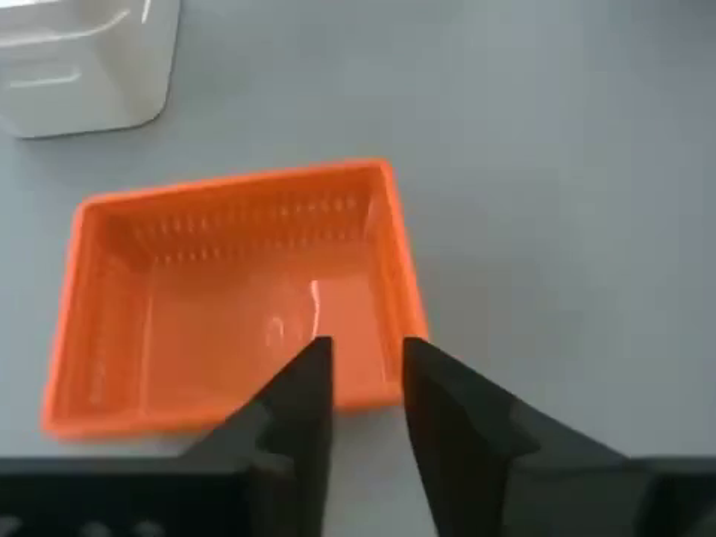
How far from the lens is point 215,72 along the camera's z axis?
0.37 metres

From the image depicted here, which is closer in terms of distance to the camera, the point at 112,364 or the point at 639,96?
the point at 112,364

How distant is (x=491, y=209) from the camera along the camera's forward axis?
0.30 meters

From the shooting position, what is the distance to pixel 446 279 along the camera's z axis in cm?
28.1

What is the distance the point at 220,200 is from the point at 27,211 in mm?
168

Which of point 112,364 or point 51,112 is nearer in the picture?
point 112,364

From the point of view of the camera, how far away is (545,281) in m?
0.28

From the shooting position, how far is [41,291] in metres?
0.28

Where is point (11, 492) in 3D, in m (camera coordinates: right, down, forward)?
(-0.026, 0.017, 0.034)

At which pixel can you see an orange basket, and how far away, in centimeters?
[234, 306], 27.1 centimeters

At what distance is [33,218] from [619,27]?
0.45 metres

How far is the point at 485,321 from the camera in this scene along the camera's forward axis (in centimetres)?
26.9

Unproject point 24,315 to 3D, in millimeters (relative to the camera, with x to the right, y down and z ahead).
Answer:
(-201, 28, 275)

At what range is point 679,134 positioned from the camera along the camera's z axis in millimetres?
327

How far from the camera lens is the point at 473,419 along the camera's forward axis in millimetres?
68

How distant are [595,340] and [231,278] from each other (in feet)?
0.66

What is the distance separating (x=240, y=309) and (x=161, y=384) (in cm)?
5.8
